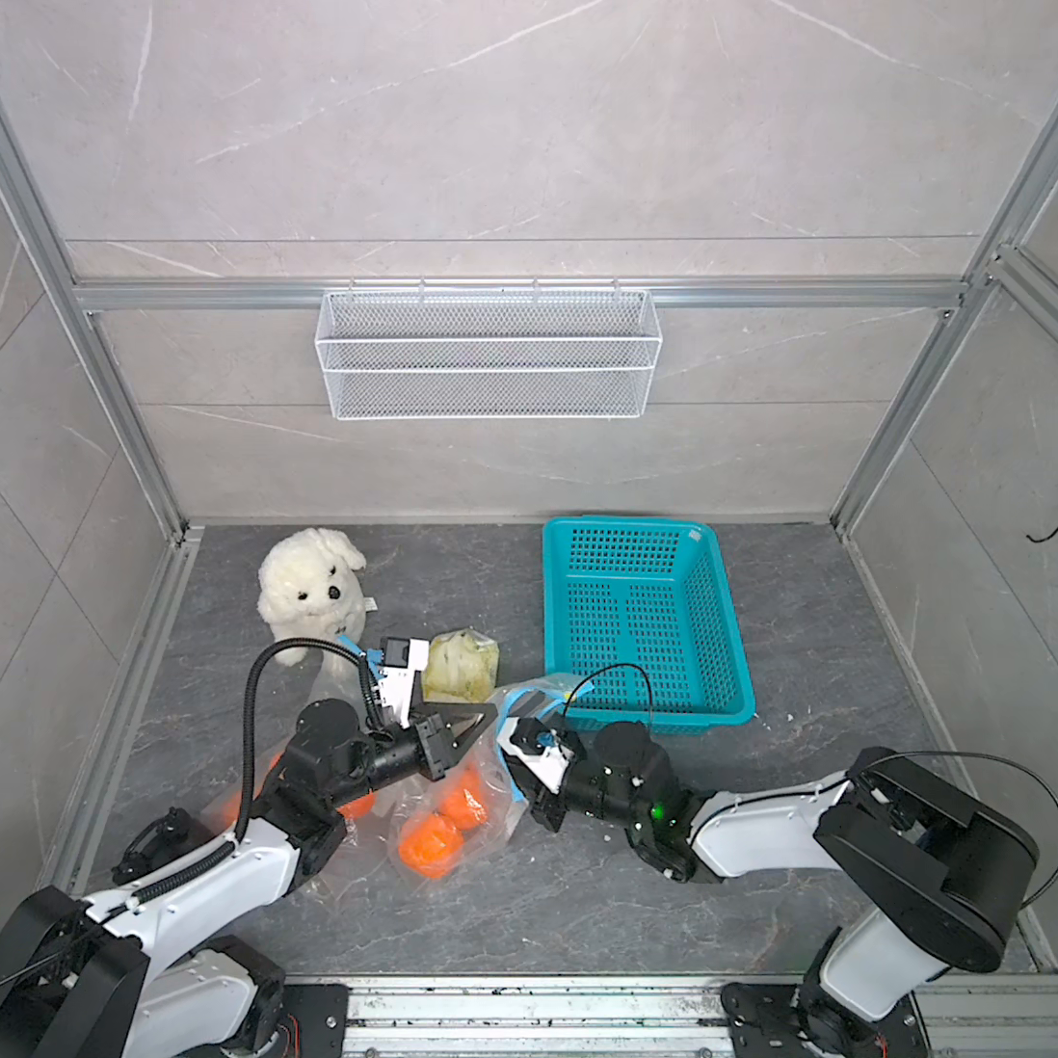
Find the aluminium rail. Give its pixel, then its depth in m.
(395, 1022), 0.762 m
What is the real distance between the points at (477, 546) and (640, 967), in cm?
66.8
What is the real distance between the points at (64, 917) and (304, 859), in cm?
21.2
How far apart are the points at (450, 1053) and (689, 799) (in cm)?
37.2
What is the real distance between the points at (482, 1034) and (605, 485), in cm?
83.1
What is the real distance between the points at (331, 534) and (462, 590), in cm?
27.1
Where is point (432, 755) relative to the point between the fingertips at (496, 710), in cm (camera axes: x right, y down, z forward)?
-6.5, 2.9, -8.0
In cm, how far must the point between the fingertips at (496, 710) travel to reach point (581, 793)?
12.6
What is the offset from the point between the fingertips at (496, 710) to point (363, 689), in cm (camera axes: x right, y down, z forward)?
-13.0, -3.7, -9.0
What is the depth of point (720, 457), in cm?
116.5
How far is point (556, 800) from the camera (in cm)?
77.0
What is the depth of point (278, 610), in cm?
91.2
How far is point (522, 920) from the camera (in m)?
0.822
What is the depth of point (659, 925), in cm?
81.5
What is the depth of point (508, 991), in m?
0.783
